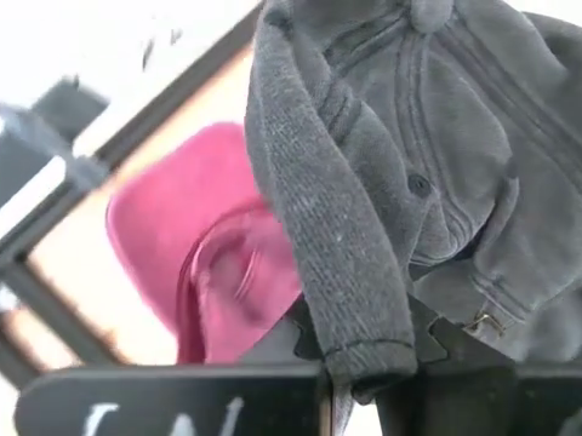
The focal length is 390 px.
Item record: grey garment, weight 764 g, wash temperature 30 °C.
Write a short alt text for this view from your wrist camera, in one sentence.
A grey fleece-like garment hangs at the gripper, with a bright pink cloth item behind it.
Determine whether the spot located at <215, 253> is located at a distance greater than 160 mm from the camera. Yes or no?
Yes
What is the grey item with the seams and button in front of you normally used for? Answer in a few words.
Being worn as clothing
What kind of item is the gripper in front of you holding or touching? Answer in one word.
Clothing
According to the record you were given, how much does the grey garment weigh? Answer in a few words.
764 g
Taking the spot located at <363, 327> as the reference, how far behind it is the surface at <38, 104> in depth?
289 mm
